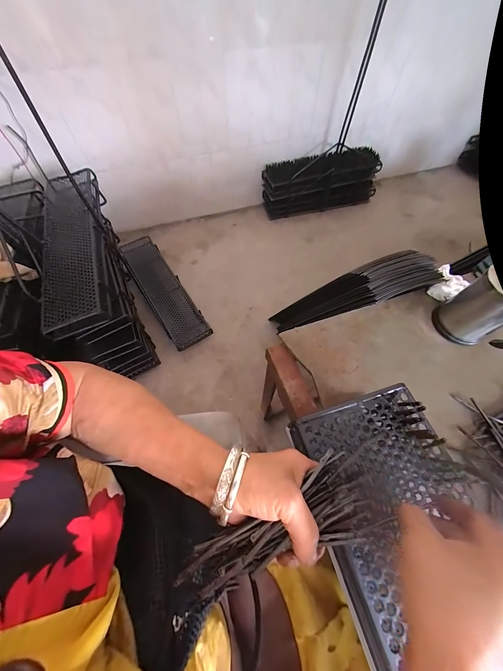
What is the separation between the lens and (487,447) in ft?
1.068

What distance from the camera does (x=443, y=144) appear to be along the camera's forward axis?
44.43 inches

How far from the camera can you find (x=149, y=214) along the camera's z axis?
1.355 m

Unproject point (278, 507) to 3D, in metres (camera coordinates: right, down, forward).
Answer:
(0.020, 0.131, 0.182)

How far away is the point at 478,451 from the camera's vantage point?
326mm

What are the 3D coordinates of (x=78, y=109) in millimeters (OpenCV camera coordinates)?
(-675, -879, 929)

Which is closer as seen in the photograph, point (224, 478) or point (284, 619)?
point (224, 478)

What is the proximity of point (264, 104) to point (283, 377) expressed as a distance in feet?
3.369

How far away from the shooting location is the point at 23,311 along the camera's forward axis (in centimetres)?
56.7

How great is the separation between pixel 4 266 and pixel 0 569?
70.6 cm

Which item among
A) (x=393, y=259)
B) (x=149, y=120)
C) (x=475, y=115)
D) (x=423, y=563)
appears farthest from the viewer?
(x=475, y=115)

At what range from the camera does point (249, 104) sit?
86.8cm

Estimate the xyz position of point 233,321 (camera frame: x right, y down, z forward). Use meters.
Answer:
(-0.075, -0.061, 1.012)

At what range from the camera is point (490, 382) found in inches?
14.43

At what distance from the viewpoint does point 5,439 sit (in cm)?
19.4

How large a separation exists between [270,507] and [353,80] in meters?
1.253

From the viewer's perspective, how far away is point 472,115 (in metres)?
1.025

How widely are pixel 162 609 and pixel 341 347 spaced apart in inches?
14.39

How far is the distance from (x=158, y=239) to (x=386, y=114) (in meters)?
1.221

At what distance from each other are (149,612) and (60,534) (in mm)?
99

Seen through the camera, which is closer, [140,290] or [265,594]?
[265,594]

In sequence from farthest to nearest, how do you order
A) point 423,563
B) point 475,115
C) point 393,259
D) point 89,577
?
point 475,115
point 393,259
point 89,577
point 423,563

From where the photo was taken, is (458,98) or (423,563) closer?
(423,563)
